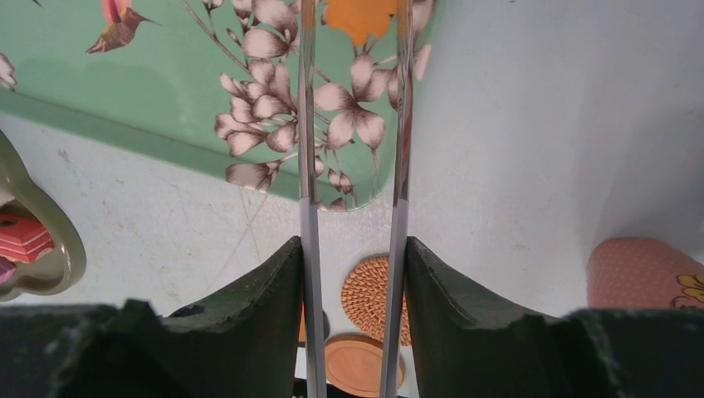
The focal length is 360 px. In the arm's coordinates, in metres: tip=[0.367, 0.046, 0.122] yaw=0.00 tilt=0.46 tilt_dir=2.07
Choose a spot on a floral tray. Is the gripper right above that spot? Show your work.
Floral tray: at (159, 76)
Going straight down, the gripper lands at: (392, 151)
Gap right in the picture ≈ -0.169 m
Gap up in the picture ≈ 0.047 m
Picture right, in the arm's axes = (cos(yaw), sin(yaw)) = (cos(0.00), sin(0.00)) = (1.000, 0.000)
Picture up, in the arm's axes = (-sin(yaw), cos(yaw)) = (0.000, 1.000)
Move = gap right × picture right + gap up × picture up = -0.169 × (1.000, 0.000) + 0.047 × (0.000, 1.000) = (-0.169, 0.047) m
Goal = tip + move = (0.367, 0.046) + (-0.169, 0.047) = (0.198, 0.093) m
Distance to move = √((-0.169)² + 0.047²) = 0.175 m
Lined up (within 0.02 m)? 0.175 ≥ 0.02, so no
